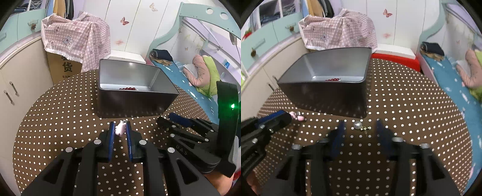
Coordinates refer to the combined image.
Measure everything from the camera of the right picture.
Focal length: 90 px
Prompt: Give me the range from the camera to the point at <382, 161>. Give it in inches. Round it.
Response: 4

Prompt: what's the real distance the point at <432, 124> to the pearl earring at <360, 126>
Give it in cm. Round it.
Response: 12

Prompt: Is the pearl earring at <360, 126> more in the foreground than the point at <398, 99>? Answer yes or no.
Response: Yes.

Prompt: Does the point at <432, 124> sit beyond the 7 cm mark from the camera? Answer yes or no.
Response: Yes.

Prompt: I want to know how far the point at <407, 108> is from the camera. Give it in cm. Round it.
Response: 14

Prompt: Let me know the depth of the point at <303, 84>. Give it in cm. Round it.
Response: 9

